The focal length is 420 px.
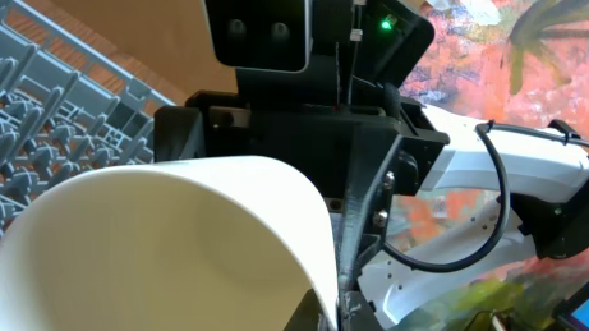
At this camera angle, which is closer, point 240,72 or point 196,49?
point 240,72

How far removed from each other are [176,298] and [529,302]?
4.830ft

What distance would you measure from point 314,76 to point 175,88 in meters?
0.729

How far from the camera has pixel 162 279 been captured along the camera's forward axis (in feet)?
0.406

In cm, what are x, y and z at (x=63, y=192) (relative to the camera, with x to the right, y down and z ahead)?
(-4.8, 0.6, 9.0)

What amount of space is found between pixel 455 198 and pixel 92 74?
2.890ft

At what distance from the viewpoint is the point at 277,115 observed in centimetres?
19.3

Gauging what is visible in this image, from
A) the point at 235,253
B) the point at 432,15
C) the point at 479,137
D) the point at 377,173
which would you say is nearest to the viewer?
the point at 235,253

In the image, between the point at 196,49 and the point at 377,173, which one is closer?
the point at 377,173

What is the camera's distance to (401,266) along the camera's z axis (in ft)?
1.516

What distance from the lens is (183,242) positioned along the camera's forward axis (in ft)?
0.419

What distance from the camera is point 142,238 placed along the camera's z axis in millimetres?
117

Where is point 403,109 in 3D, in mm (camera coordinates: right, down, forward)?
(82, -42, 306)

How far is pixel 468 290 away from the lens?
4.118ft

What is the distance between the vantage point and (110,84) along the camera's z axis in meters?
0.592

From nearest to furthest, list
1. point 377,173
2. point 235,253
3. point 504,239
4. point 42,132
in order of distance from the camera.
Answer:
point 235,253 < point 377,173 < point 504,239 < point 42,132

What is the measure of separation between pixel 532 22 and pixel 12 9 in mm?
914

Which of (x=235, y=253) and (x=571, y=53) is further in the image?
(x=571, y=53)

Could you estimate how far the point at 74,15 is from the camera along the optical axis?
2.650ft

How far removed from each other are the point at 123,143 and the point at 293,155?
47.5 centimetres

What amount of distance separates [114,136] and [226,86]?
31.5cm

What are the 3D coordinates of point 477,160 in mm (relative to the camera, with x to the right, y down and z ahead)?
(154, -4, 336)

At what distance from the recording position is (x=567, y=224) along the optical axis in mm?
398
